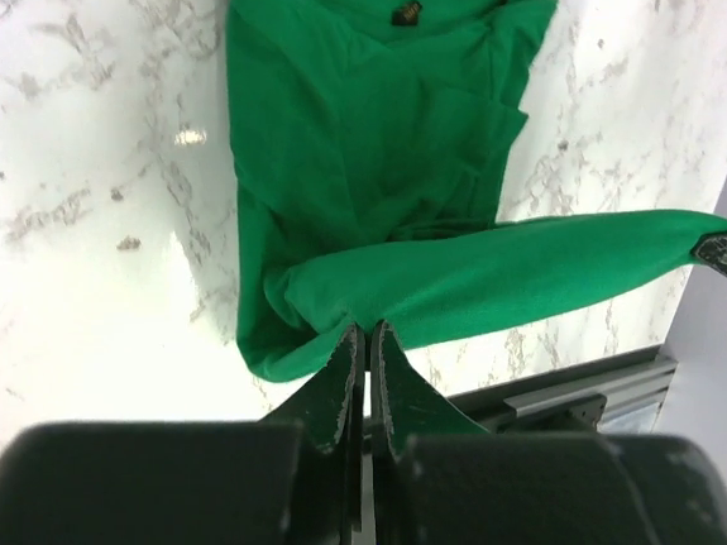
So is the shirt @ (379, 109) further from the camera than 10cm, would you say?

yes

What's the distance from my viewpoint to the spot at pixel (723, 5) in centimeters? Answer in a sentence.

Measured from the camera, the spot at pixel (723, 5) is 47.4cm away.

Does the spot at pixel (593, 253) sit beyond the 32cm mark from the camera?

no

Ranking the spot at pixel (524, 263) and the spot at pixel (366, 349) by distance from the camera, which comes out farther? Answer in a sentence.

Of the spot at pixel (524, 263) and the spot at pixel (366, 349), the camera is farther from the spot at pixel (524, 263).

Please compute the straight-line distance between the shirt @ (379, 109) and the spot at pixel (524, 263). I need it in centimeters. Answer in a sentence.

The Euclidean distance from the shirt @ (379, 109) to the spot at pixel (524, 263) measures 14.8cm.

In three-dimensional space, how far apart are the spot at pixel (723, 5) and the spot at pixel (97, 496) in centimeters? Answer in a sentence.

As the crow flies, the spot at pixel (723, 5) to the spot at pixel (97, 496) is 63.9cm.

Estimate the true distance between the spot at pixel (315, 381) and the spot at pixel (366, 349). I need it in centimeters. Answer in a sentence.

distance from the spot at pixel (315, 381) to the spot at pixel (366, 349) is roughly 2.5cm

Measure how far the spot at pixel (698, 438) and the spot at pixel (593, 253) are from each other. I need it in centimeters. Answer in a sentence.

The spot at pixel (698, 438) and the spot at pixel (593, 253) are 68.9cm apart.

